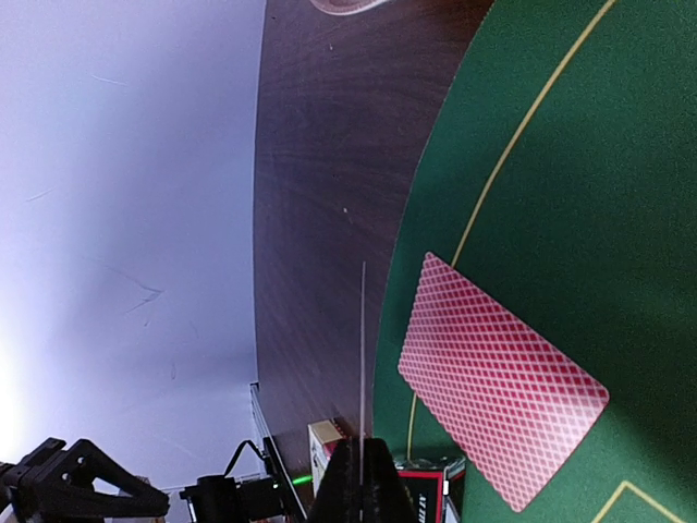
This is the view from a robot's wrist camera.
Q: Tell me how far it is between the point at (522, 359) and the point at (339, 132). Answer in cm. Tell me briefly.
A: It's about 16.6 centimetres.
Q: Which one is deeper in the image, the point at (273, 93) or the point at (504, 475)? Tell me briefly.
A: The point at (273, 93), I'd say.
Q: How far is the point at (504, 475) to the point at (273, 93) in cm? Tell me briefly.
A: approx 37.1 centimetres
Q: Distance from the point at (136, 250) to the point at (115, 510) in cm? Tell me briefly.
A: That's roughly 39.7 centimetres.
Q: Estimate the camera's range to the point at (339, 132). Answer in cm. Tell me briefly.
A: That's 21.5 centimetres.
